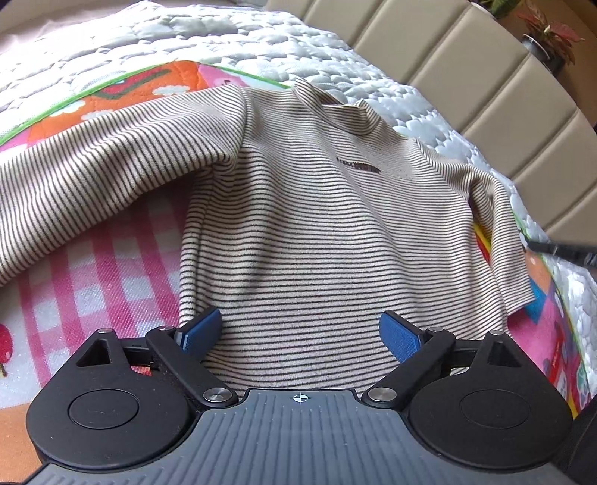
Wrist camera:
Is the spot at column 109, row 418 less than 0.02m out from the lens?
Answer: No.
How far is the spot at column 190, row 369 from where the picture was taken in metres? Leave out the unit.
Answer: 0.071
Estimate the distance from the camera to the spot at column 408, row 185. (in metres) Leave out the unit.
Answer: 0.278
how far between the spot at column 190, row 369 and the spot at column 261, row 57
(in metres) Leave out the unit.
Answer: 0.435
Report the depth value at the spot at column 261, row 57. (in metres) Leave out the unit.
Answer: 0.356
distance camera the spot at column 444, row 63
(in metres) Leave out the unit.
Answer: 0.505
